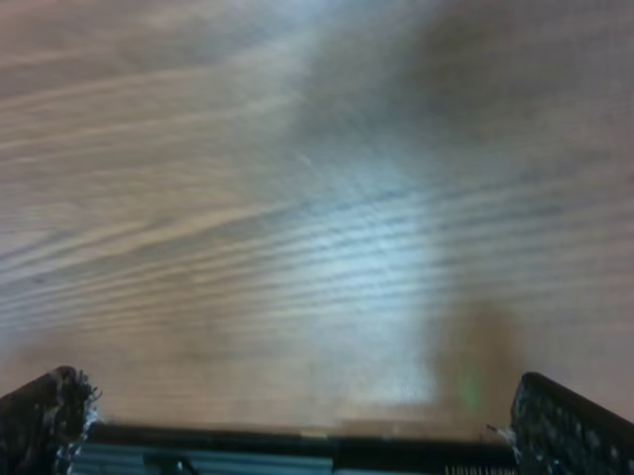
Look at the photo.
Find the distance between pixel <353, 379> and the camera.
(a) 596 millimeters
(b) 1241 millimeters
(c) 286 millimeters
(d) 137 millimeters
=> c
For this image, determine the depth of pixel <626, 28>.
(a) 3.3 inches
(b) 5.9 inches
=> b
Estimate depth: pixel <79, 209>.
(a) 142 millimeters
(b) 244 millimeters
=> b
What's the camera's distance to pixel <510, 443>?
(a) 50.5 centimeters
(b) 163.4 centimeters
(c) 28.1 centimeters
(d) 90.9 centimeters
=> c
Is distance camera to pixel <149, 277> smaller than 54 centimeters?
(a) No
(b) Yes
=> b
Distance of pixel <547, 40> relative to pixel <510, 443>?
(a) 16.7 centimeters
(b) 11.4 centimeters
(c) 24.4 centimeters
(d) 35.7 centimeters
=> c
